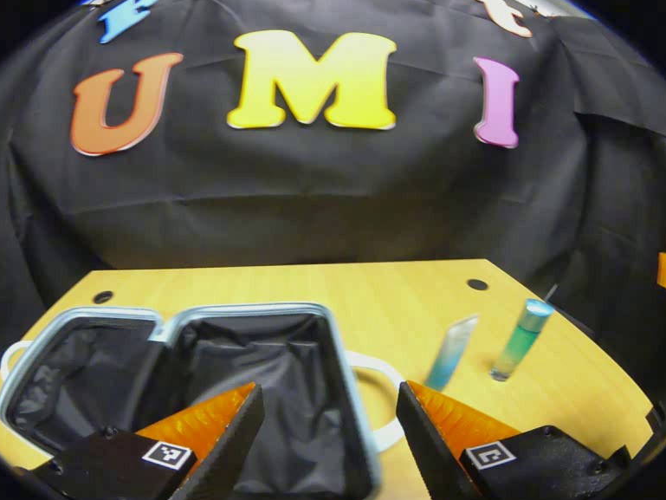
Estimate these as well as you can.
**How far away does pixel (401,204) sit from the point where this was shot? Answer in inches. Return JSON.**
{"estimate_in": 23.1}

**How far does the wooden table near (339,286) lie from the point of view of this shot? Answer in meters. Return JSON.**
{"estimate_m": 0.533}

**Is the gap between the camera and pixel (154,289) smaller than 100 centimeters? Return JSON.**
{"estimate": true}

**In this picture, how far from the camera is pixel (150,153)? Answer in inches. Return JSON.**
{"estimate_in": 18.5}

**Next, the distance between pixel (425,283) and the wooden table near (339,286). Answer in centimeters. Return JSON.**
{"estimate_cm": 18.2}

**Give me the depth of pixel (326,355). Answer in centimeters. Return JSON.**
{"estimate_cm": 30.0}

